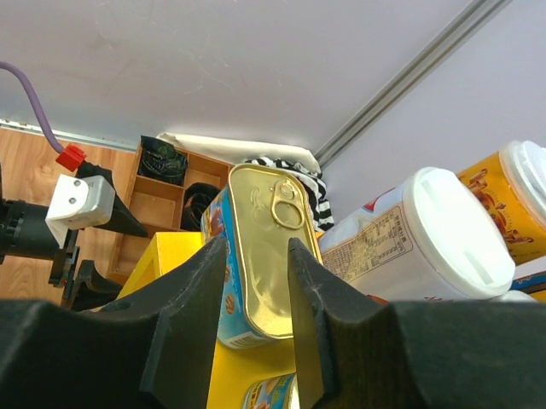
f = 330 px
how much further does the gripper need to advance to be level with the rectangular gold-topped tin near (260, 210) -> The remaining forward travel before the fingers are even with the rectangular gold-topped tin near (260, 210) is 38 mm.
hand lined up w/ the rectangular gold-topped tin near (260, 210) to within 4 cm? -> yep
